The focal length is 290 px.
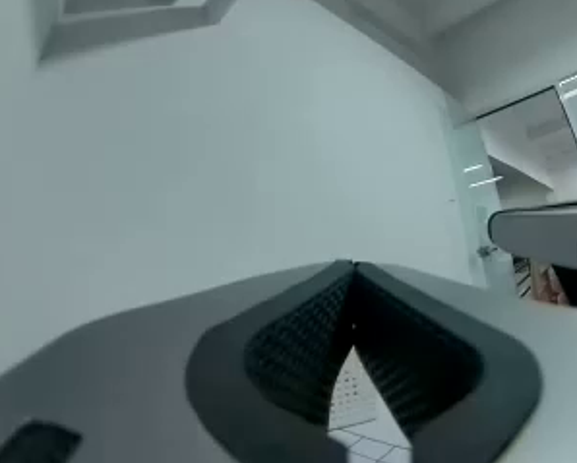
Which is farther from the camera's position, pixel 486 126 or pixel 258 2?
pixel 486 126

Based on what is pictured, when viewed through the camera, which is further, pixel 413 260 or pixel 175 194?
pixel 413 260

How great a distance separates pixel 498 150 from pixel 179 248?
11.850 ft

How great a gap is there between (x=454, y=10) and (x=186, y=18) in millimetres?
2877

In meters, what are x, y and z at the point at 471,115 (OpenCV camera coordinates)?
(1.849, -1.085, 2.414)

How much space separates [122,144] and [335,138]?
2.945 feet

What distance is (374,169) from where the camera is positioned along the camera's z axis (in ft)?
4.76

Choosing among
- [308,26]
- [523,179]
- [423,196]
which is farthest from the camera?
[523,179]

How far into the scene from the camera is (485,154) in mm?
2411

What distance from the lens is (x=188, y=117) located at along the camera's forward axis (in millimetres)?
935

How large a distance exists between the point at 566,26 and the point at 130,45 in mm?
3362

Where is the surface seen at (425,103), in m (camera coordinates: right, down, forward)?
(1.054, -0.952, 1.942)

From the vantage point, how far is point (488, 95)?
2.27m

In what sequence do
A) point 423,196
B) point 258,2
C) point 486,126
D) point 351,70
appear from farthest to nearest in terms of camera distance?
point 486,126 > point 423,196 > point 351,70 > point 258,2

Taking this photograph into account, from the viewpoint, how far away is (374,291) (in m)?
0.10

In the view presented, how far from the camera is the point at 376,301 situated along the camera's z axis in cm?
9.8

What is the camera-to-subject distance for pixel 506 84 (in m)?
2.09

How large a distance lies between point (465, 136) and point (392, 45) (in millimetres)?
1105

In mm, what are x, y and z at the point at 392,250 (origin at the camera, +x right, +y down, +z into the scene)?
(505, 114, 1440)

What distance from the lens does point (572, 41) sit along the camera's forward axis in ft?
4.78

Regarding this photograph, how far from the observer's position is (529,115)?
100.81 inches

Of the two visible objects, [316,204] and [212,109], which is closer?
[212,109]

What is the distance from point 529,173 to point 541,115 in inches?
39.33
